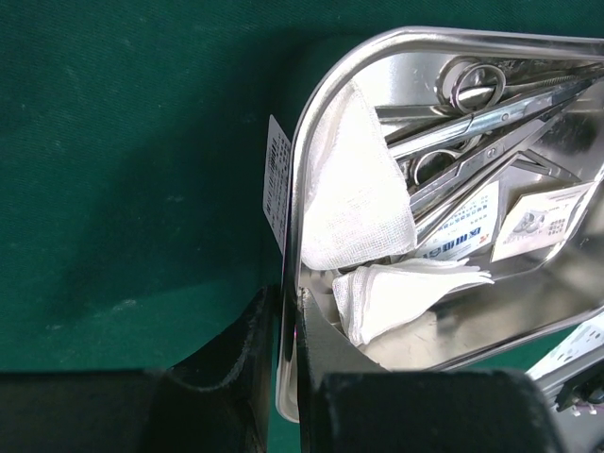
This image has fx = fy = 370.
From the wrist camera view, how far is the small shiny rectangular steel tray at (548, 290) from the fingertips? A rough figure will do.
approx. 20 centimeters

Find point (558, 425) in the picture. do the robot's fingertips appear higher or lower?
higher

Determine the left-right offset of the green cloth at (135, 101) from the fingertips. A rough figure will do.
left: 4 centimeters

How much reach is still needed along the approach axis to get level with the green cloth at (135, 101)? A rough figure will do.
approx. 2 centimeters

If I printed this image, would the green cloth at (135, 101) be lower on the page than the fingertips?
no

